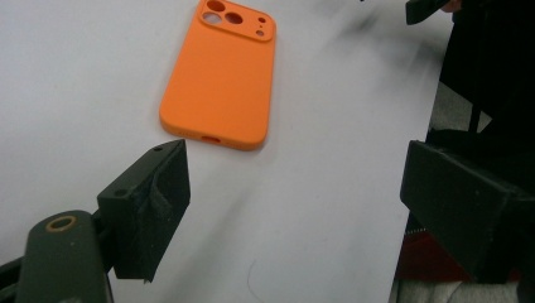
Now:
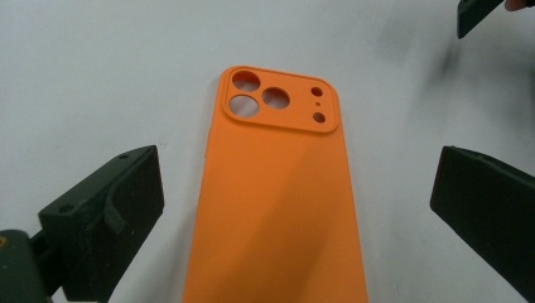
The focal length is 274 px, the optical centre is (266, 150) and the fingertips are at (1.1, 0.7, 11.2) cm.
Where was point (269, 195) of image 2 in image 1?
[221, 63]
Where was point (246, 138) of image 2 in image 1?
[211, 34]
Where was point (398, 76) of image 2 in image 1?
[324, 26]
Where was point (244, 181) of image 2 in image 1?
[206, 54]
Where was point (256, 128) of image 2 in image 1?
[218, 30]
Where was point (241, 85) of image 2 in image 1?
[212, 8]
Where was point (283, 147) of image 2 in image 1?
[233, 43]
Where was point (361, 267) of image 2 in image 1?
[268, 103]
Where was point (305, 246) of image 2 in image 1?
[238, 89]
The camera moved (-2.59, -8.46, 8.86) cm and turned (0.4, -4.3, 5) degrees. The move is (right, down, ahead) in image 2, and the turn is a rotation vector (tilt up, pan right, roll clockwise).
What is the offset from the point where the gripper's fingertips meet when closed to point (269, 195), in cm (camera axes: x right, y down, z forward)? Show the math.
Same point in image 1: (221, 63)
Lens distortion: small
With the camera's turn undone = (221, 63) rotated by (-0.4, 4.3, -5) degrees = (235, 69)
Disparity in y = 69 - 195 = -126 px
Pixels from centre = 69 - 150 = -81 px
Depth = (focal length * move down - pixels from centre * move ahead) / disparity = (274 * (-8.46) - (-81) * 8.86) / (-126) = (-2318.04 - (-717.66)) / (-126) = -1600.38 / (-126) = 12.7 cm
Right of the camera = (x - centre x) * depth / focal length = (269 - 266) * 12.7 / 274 = 0.1 cm
Down from the camera = (y - centre y) * depth / focal length = (195 - 150) * 12.7 / 274 = 2.1 cm
Offset = (right, down, depth) - fingertips = (0.1, 2.1, 12.7) - (1.1, 0.7, 11.2) = (-1.0, 1.4, 1.5) cm
Would closing now pinch that exact spot? maybe
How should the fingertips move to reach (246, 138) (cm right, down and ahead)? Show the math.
Same point in image 1: (211, 34)
Lens distortion: small
With the camera's turn undone = (211, 34) rotated by (-0.4, 4.3, -5) degrees = (223, 42)
Disparity in y = 42 - 138 = -96 px
Pixels from centre = 42 - 150 = -108 px
Depth = (focal length * move down - pixels from centre * move ahead) / disparity = (274 * (-8.46) - (-108) * 8.86) / (-96) = (-2318.04 - (-956.88)) / (-96) = -1361.16 / (-96) = 14.2 cm
Right of the camera = (x - centre x) * depth / focal length = (246 - 266) * 14.2 / 274 = -1.0 cm
Down from the camera = (y - centre y) * depth / focal length = (138 - 150) * 14.2 / 274 = -0.6 cm
Offset = (right, down, depth) - fingertips = (-1.0, -0.6, 14.2) - (1.1, 0.7, 11.2) = (-2.1, -1.3, 3.0) cm
Would closing now pinch that exact spot? no
